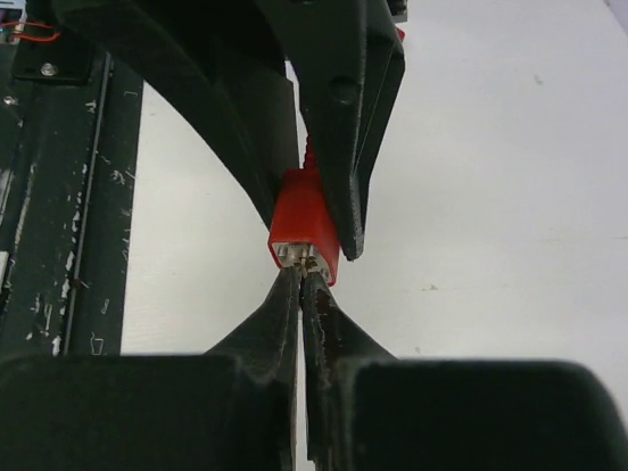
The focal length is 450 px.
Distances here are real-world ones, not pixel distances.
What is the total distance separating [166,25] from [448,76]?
0.524m

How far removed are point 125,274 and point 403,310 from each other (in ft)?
0.792

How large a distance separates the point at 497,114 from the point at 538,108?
64 mm

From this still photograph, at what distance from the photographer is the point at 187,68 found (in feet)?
0.367

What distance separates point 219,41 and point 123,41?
2.8 cm

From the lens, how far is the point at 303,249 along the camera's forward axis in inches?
5.78

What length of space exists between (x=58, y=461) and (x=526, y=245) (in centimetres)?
48.4

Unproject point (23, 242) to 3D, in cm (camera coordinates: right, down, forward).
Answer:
(-23.7, 0.6, 35.5)

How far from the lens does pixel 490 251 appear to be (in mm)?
442

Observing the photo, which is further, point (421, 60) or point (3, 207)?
point (421, 60)

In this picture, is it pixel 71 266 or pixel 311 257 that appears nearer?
pixel 311 257

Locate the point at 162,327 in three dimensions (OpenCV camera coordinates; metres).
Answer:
(-0.119, 0.072, 0.347)

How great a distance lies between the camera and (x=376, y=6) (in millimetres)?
115

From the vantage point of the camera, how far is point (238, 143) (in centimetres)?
13.7

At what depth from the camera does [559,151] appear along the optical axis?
1.742 ft

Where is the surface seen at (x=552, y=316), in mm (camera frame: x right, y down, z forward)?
(223, 76, 419)

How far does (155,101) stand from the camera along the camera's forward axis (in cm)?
45.2

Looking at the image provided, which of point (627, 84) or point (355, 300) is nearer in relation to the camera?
point (355, 300)

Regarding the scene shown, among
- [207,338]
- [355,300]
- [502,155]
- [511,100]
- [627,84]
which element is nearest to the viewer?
[207,338]

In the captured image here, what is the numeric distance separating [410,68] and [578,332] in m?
0.350

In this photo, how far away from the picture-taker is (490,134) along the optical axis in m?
0.522

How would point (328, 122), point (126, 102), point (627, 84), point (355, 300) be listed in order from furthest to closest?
point (627, 84) → point (126, 102) → point (355, 300) → point (328, 122)

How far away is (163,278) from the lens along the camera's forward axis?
1.202 feet
